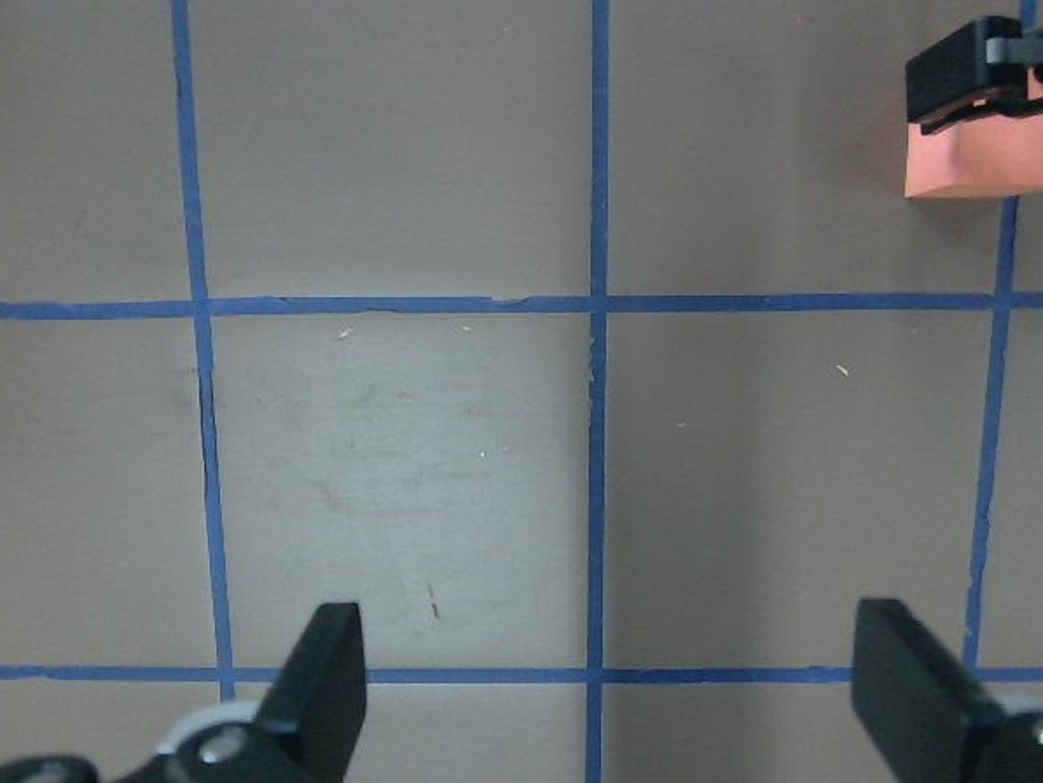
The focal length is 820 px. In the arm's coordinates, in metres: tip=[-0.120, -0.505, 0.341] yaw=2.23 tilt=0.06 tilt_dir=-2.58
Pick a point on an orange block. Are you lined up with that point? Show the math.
Orange block: at (994, 156)
Going straight down, the gripper lands at: (578, 399)
Error right in the image ≈ 0.212 m
Error up in the image ≈ 0.130 m
Image right, in the arm's axes = (cos(yaw), sin(yaw)) = (cos(2.23), sin(2.23)) = (-0.612, 0.790)
Image up, in the arm's axes = (-sin(yaw), cos(yaw)) = (-0.790, -0.612)
Move = error right × image right + error up × image up = 0.212 × (-0.612, 0.790) + 0.130 × (-0.790, -0.612) = (-0.232, 0.088) m
New position = tip + move = (-0.120, -0.505) + (-0.232, 0.088) = (-0.352, -0.417) m
Distance to move = √((-0.232)² + 0.088²) = 0.248 m
Lined up (within 0.02 m)? 0.248 ≥ 0.02, so no
